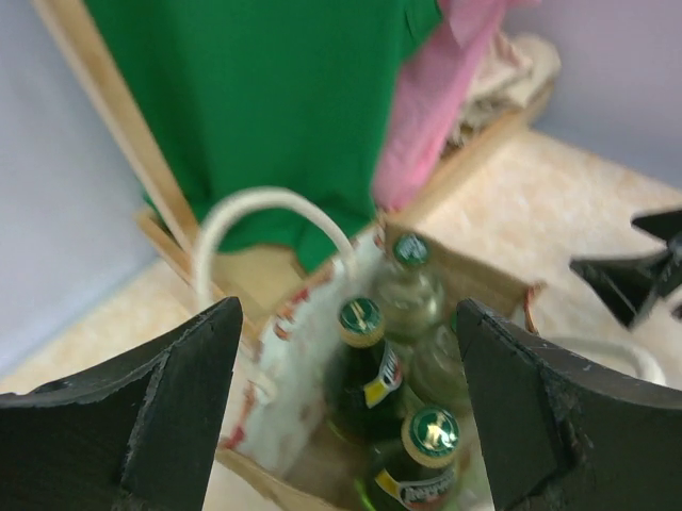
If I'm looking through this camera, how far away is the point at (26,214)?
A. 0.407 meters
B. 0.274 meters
A.
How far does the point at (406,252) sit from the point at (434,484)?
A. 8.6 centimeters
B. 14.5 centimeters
B.
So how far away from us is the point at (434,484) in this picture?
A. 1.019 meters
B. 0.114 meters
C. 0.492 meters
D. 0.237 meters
D.
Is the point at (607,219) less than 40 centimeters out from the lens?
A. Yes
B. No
B.
